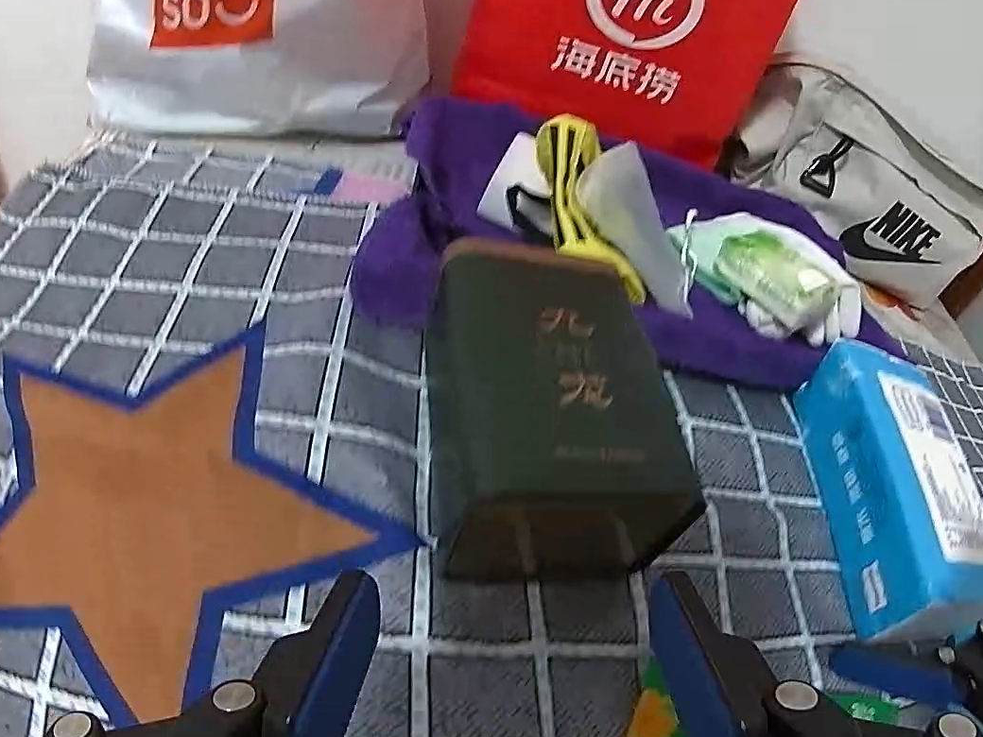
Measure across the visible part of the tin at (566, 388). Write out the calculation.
Actual size ≈ 13.1 cm
Edge pixels: (564, 254), (569, 583)
Size in the image = √((569 - 564)² + (583 - 254)²) = 329 px
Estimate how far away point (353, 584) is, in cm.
10.7
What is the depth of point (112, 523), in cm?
16.9
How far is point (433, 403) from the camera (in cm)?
23.3
